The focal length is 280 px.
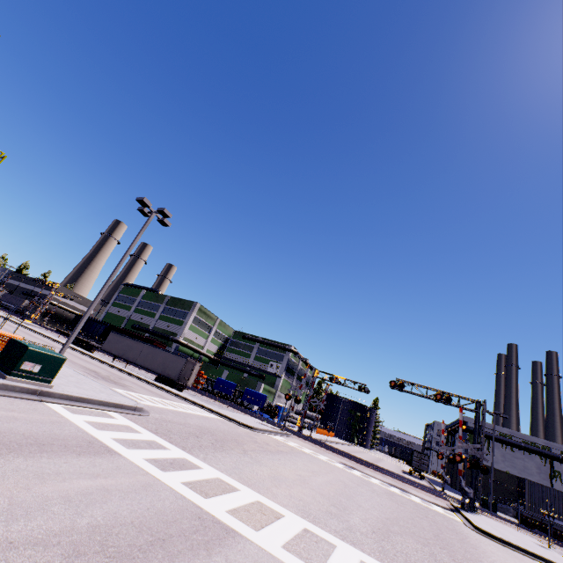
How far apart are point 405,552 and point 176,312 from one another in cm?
5627

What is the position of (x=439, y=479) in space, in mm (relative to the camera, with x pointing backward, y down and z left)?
(-63438, 44704, -35584)

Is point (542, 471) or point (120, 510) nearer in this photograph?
point (120, 510)

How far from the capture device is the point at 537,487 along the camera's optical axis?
26453 millimetres

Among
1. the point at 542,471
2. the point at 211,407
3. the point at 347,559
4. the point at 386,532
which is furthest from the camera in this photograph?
the point at 542,471

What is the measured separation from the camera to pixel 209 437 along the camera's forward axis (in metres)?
13.7

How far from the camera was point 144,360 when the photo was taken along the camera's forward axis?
3484 centimetres

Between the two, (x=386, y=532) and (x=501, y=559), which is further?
(x=501, y=559)

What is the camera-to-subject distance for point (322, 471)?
53.4 ft

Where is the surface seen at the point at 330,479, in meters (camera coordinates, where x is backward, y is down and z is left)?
(-14.81, 10.44, -2.57)

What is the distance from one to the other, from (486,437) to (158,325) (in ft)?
196

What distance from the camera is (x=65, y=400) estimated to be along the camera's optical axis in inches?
393

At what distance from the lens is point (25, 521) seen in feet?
12.2

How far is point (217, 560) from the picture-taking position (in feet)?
14.6

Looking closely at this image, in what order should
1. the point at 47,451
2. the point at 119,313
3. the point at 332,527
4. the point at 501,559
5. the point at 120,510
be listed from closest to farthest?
1. the point at 120,510
2. the point at 47,451
3. the point at 332,527
4. the point at 501,559
5. the point at 119,313

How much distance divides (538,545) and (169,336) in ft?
172

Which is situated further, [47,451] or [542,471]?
[542,471]

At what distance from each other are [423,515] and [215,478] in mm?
13564

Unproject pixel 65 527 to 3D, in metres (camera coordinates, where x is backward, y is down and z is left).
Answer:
(-3.88, 3.39, 2.98)

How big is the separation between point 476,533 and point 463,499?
8.17 metres

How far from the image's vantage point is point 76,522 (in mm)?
4059

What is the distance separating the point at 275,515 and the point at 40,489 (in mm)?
5303

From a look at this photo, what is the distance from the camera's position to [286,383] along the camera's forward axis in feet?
208
